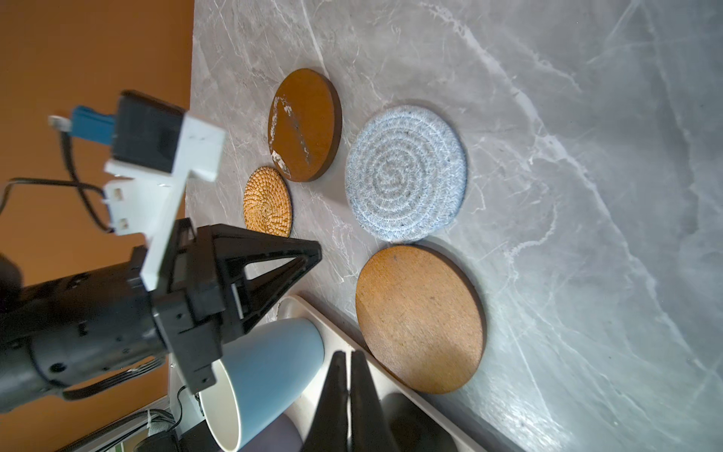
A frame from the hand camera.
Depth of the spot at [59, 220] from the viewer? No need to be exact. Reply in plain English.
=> In this image, the depth of the spot at [59, 220] is roughly 44 centimeters.
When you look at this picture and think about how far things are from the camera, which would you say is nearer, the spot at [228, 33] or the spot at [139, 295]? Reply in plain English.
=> Weighing the spot at [228, 33] against the spot at [139, 295] for camera distance, the nearer is the spot at [139, 295].
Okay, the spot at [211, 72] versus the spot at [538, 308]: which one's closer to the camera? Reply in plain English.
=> When the spot at [211, 72] and the spot at [538, 308] are compared by distance to the camera, the closer is the spot at [538, 308].
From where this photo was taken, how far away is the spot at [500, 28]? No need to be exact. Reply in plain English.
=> The photo places the spot at [500, 28] at a depth of 16 centimeters.
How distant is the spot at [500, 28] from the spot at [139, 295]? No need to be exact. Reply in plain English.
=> Measured in 3D, the distance from the spot at [139, 295] to the spot at [500, 28] is 26 centimeters.
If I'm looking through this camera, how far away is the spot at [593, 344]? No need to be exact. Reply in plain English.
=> Along the camera's viewing axis, the spot at [593, 344] is 14 centimeters out.
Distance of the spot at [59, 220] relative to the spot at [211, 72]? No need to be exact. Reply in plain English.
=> The direct distance between the spot at [211, 72] and the spot at [59, 220] works out to 36 centimeters.
